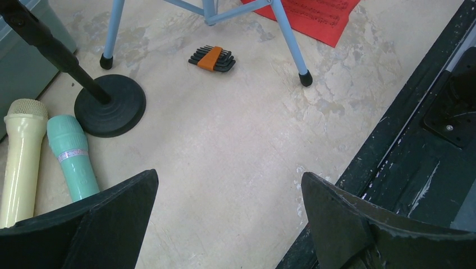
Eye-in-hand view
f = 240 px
Question: To bring the tan microphone at pixel (21,156) to the orange holder at pixel (211,58), should the robot move it toward the left or the right side of the image?
A) right
B) left
Answer: A)

Question: Judging by the picture, is the gripper right of the teal microphone at pixel (72,159) or left of it?
A) left
B) right
Answer: B)

Question: The round-base mic holder at pixel (109,106) stays put; if you carried the orange holder at pixel (211,58) there, would you move it right or left across the image?
A) right
B) left
Answer: B)

Question: Quick one: in the image, is the round-base mic holder at pixel (109,106) down or up from the tan microphone at pixel (21,156)?
A) down
B) up
Answer: B)

Question: is the round-base mic holder at pixel (109,106) down or up from the orange holder at pixel (211,58) in the frame
A) up
B) down
Answer: B)

Question: Looking from the round-base mic holder at pixel (109,106) in the image, is the teal microphone at pixel (72,159) up or down?
A) up
B) down
Answer: B)

